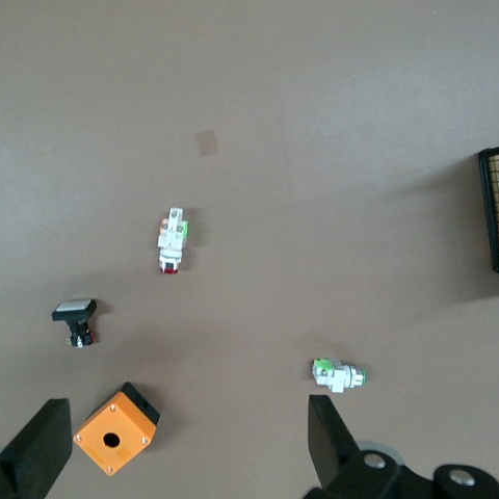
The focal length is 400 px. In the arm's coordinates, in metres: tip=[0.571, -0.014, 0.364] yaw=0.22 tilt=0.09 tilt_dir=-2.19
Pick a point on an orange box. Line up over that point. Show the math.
Orange box: pixel (115, 434)
Where the gripper would land: (229, 258)
Offset right in the image ≈ -0.146 m
Offset up in the image ≈ -0.214 m
Image right, in the arm's axes = (cos(yaw), sin(yaw)) = (cos(0.22), sin(0.22)) = (0.976, 0.218)
Image up, in the arm's axes = (-sin(yaw), cos(yaw)) = (-0.218, 0.976)
Move = offset right × image right + offset up × image up = -0.146 × (0.976, 0.218) + (-0.214) × (-0.218, 0.976) = (-0.096, -0.241) m
New position = tip + move = (0.571, -0.014) + (-0.096, -0.241) = (0.475, -0.255) m
Length of the move = √((-0.096)² + (-0.241)²) = 0.259 m
Lined up already (within 0.02 m)? 0.259 ≥ 0.02, so no
